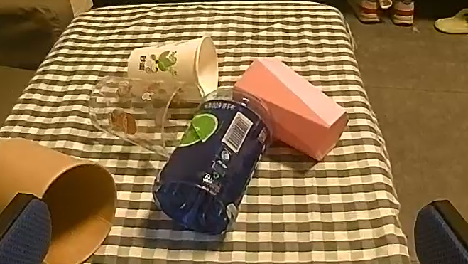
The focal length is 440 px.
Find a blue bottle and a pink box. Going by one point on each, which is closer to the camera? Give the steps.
Blue bottle: pixel (201, 184), depth ≈ 29.6 cm
Pink box: pixel (307, 120), depth ≈ 36.5 cm
Depths: 29.6 < 36.5
Answer: blue bottle
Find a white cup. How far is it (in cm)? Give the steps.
Pixel: (185, 62)
Edges: (134, 78), (217, 63)
Size in the image = √((217 - 134)² + (78 - 63)²) = 84 px
Real size ≈ 8.7 cm
Depth = focal length · real size / size in the image = 440 · 8.7 / 84 = 45.6 cm
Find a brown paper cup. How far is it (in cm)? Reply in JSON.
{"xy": [79, 191], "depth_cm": 34.2}
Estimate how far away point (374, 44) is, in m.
1.465
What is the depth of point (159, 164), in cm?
39.3
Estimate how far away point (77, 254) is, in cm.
30.9
